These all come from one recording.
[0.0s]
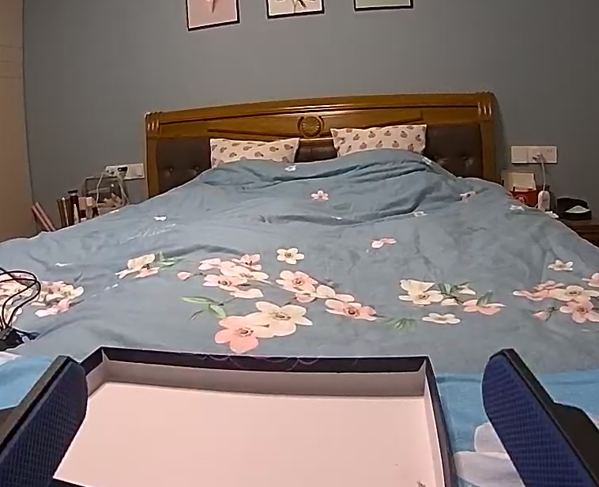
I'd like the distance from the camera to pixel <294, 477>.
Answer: 0.29 metres
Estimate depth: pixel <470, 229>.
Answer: 1.28 metres
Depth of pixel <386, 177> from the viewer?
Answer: 1.94 metres
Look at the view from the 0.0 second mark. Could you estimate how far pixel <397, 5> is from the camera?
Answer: 2.19 metres
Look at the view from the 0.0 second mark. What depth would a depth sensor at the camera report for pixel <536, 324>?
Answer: 0.68 metres
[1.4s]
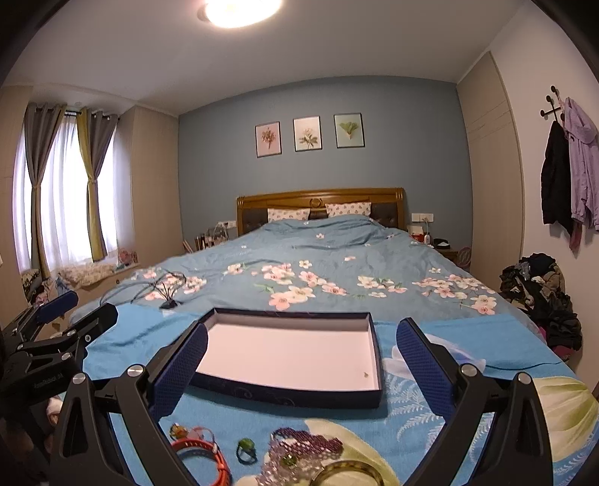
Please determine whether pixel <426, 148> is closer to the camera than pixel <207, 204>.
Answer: yes
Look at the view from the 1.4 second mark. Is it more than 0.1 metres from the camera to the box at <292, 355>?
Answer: yes
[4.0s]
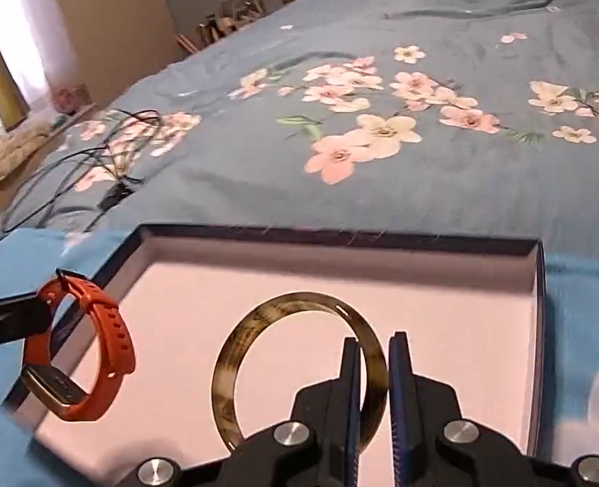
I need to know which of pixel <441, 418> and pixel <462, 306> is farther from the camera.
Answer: pixel <462, 306>
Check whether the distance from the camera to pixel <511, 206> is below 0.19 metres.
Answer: no
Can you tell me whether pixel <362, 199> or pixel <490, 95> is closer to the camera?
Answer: pixel <362, 199>
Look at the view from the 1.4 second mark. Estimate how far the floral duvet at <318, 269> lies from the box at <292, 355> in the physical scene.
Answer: 0.71 metres
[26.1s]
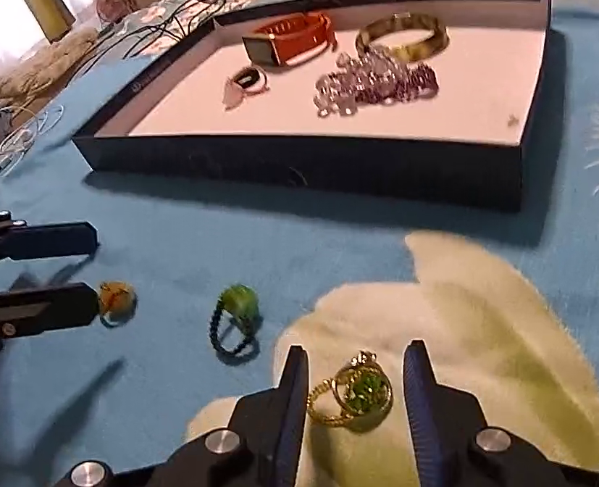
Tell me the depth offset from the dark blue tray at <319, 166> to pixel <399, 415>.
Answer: -0.07 metres
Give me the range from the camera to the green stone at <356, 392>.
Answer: 0.13 metres
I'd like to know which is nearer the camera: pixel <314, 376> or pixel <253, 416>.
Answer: pixel <253, 416>
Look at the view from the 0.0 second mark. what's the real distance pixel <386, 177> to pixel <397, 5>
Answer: 0.96 metres
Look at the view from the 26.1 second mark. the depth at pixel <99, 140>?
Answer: 0.27 metres
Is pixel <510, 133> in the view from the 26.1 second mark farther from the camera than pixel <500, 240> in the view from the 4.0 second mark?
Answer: no
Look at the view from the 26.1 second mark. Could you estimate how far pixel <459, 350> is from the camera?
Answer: 0.13 metres
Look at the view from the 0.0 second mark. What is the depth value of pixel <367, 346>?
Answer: 0.62 metres
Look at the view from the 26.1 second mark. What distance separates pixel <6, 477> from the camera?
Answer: 0.15 metres
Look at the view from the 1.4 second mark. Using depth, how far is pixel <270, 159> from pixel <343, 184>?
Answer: 0.86 metres
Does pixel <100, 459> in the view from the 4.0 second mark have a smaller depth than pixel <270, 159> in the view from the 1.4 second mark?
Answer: yes
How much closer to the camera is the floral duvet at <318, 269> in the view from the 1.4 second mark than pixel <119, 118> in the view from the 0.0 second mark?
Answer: 1.57 metres
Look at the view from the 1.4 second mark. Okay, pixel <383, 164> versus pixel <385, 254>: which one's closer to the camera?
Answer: pixel <385, 254>
